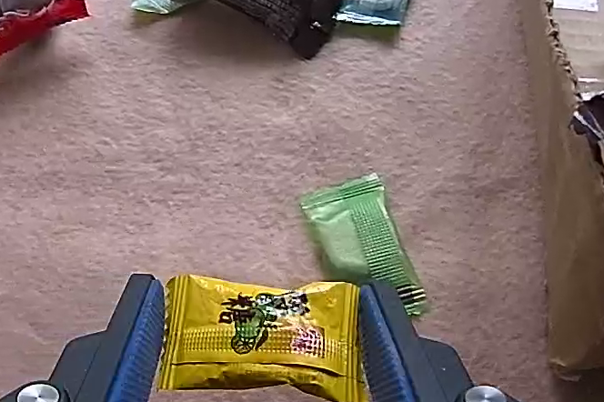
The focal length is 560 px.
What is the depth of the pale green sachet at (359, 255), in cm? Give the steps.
True span ≈ 2.1 cm
Opposite edges: (327, 268), (399, 240)
Span in pixels = √((399 - 327)² + (268 - 240)²) = 77 px
Depth = focal length · true span / span in pixels = 560 · 2.1 / 77 = 15.3 cm
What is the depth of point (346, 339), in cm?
11.2
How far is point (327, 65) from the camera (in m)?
0.200
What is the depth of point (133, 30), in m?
0.236
